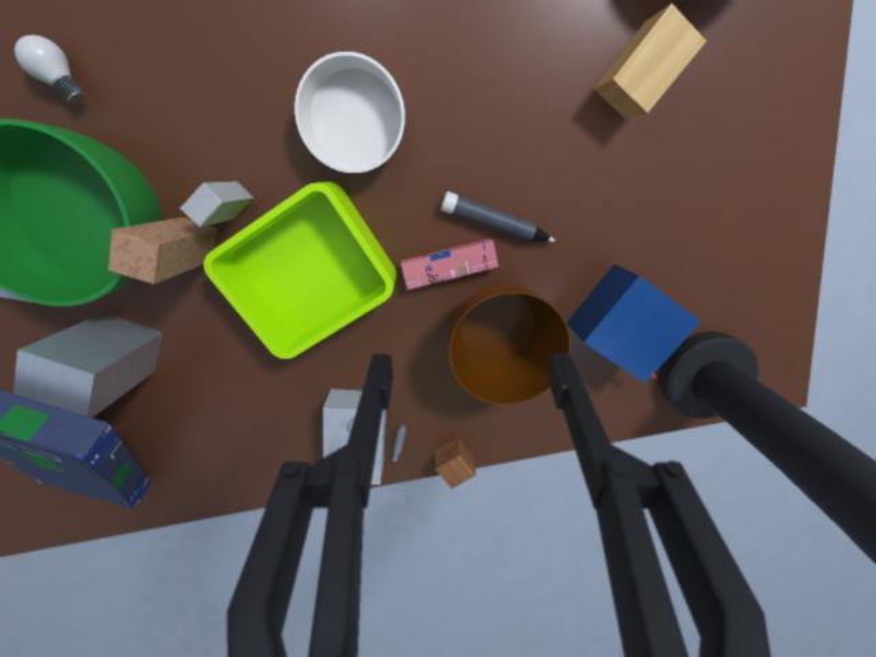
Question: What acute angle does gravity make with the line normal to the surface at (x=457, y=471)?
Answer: around 0 deg

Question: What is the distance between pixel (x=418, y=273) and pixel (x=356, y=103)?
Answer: around 14 cm

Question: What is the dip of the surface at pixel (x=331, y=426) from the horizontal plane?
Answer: around 0 deg

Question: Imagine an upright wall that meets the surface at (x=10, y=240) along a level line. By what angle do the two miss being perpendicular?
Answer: around 80 deg

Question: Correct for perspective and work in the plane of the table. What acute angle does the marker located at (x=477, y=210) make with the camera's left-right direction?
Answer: around 19 deg

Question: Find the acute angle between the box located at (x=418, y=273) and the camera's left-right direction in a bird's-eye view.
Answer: around 14 deg

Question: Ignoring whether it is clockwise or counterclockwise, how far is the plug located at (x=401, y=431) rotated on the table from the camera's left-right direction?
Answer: around 76 deg

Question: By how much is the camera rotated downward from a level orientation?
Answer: around 70 deg

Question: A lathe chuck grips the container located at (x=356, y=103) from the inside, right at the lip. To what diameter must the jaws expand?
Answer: around 8 cm

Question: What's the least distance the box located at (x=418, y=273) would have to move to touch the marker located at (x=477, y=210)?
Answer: around 1 cm

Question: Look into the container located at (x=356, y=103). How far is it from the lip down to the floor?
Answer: around 3 cm

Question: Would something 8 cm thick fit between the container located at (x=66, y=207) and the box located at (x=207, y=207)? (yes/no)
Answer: no

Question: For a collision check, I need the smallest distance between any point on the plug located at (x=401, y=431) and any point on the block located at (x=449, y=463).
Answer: around 4 cm

